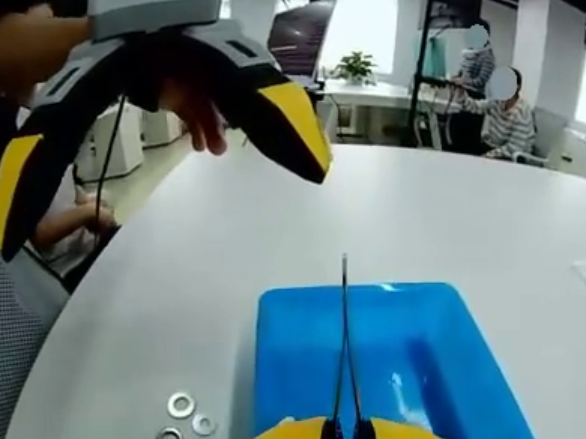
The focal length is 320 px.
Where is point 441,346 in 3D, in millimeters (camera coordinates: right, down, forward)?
(94, 80, 176)

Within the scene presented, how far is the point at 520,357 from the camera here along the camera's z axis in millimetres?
178

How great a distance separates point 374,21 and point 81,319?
4387 millimetres

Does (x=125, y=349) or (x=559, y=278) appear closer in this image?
(x=125, y=349)

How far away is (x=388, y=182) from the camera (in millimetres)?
481

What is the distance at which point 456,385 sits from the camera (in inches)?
5.87

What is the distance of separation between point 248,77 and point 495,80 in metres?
2.267

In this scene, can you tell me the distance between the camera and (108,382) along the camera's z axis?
0.590 feet

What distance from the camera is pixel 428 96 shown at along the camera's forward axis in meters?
1.930

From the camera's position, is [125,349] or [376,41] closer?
[125,349]

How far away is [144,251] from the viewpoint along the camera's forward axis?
12.94 inches

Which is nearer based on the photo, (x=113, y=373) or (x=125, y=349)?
(x=113, y=373)

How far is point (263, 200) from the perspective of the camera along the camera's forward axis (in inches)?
16.76

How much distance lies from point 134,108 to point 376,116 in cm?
256.3

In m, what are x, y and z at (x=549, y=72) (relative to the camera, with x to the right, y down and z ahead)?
(2.943, -2.032, 2.669)

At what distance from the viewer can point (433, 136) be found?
2.088m

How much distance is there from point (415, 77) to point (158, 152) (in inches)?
123.01
